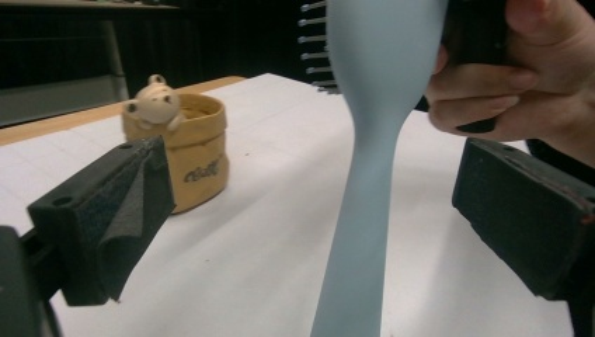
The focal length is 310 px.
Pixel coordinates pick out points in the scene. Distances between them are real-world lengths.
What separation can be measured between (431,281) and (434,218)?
7.8 centimetres

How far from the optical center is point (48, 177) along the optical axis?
27.6 centimetres

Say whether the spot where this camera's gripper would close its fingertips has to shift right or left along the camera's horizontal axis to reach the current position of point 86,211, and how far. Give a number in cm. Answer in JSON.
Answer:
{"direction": "left", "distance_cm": 4.5}

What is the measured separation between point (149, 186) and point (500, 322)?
8.52 inches

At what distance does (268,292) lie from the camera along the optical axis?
192mm

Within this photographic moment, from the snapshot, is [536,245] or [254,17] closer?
[536,245]

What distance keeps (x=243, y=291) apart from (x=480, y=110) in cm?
18.6

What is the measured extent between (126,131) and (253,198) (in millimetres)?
114

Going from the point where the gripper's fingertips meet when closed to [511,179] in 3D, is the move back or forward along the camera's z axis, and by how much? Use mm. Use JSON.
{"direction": "back", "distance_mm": 33}

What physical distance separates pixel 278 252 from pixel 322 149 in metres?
0.180

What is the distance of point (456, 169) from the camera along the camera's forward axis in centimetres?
36.6

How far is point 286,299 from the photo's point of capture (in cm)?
18.8

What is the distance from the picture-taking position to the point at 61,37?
55.35 inches

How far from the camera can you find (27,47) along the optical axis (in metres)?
1.332

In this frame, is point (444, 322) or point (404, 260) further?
point (404, 260)

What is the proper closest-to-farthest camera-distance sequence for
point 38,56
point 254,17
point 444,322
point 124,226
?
point 124,226
point 444,322
point 254,17
point 38,56

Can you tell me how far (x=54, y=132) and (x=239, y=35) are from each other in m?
1.112

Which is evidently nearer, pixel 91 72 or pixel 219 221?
pixel 219 221

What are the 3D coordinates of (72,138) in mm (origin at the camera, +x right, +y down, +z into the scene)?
(-258, -35, 345)

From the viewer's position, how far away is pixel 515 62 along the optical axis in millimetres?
180

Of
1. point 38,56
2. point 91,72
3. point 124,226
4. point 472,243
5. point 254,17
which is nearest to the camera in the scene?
point 124,226

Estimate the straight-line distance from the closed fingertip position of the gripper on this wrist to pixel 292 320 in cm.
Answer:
11.6

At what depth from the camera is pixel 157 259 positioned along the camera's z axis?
206 mm

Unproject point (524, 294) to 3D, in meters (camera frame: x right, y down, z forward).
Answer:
(0.155, 0.086, 0.208)

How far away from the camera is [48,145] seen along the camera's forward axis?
0.326m

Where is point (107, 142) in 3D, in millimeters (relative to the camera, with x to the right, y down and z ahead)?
(-216, -30, 343)

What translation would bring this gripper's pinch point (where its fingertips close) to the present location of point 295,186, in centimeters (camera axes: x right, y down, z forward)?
(-0.7, 2.1, 19.3)
